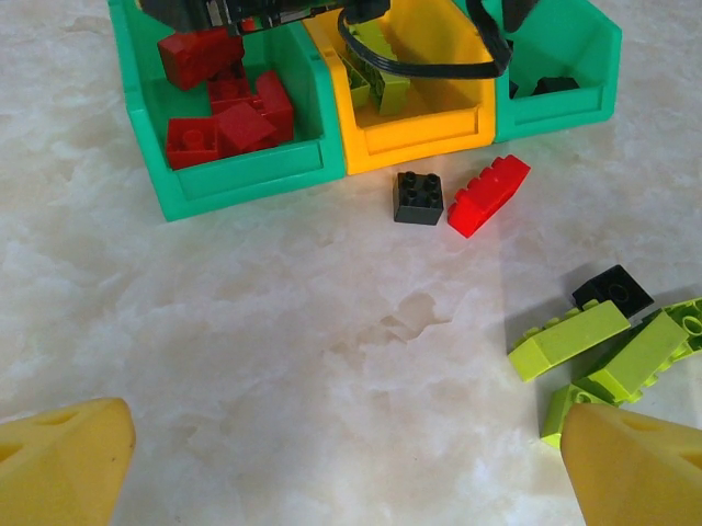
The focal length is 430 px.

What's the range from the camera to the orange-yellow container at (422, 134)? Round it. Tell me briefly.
Roughly 12 inches from the viewpoint.

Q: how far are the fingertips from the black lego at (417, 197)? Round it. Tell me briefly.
Close to 9 inches.

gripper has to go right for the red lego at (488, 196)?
yes

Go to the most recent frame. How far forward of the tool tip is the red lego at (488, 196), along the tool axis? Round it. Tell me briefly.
9 inches.

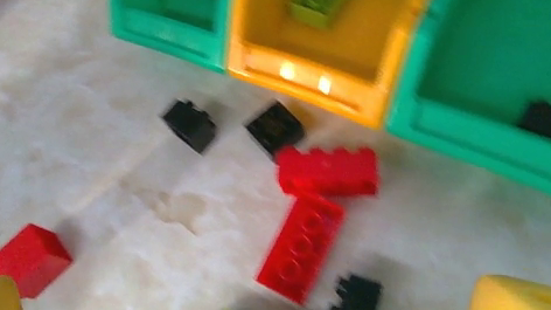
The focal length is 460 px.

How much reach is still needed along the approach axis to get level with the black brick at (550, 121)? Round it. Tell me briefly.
About 7 inches along the axis.

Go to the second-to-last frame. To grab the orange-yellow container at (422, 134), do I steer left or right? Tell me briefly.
Right!

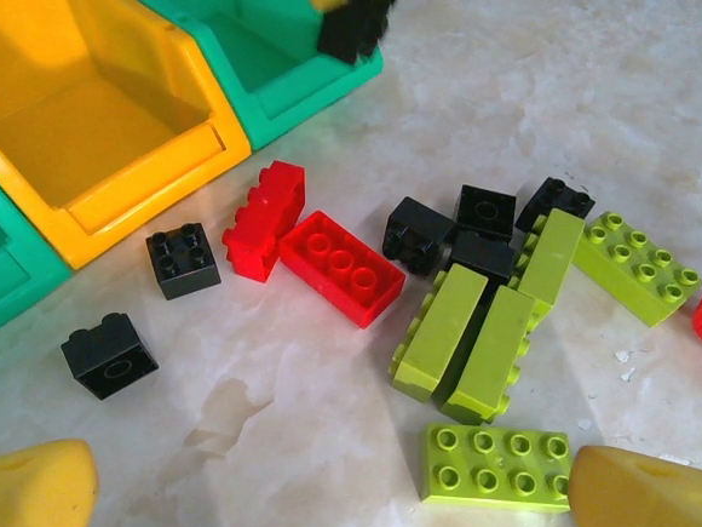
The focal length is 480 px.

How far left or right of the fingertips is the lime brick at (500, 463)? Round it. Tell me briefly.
I'd say 3 inches right.

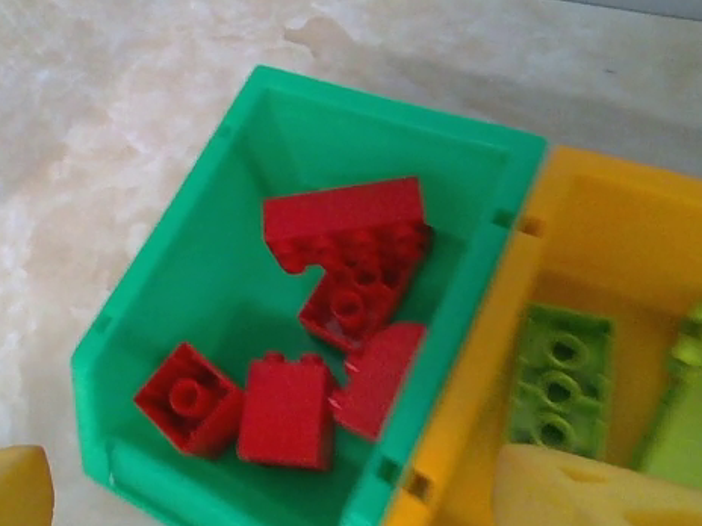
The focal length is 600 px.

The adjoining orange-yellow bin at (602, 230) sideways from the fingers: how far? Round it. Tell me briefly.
Close to 5 inches right.

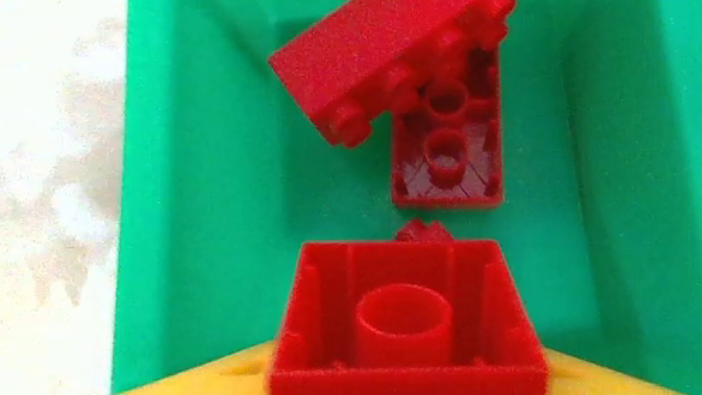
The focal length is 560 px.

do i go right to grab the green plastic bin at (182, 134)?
no

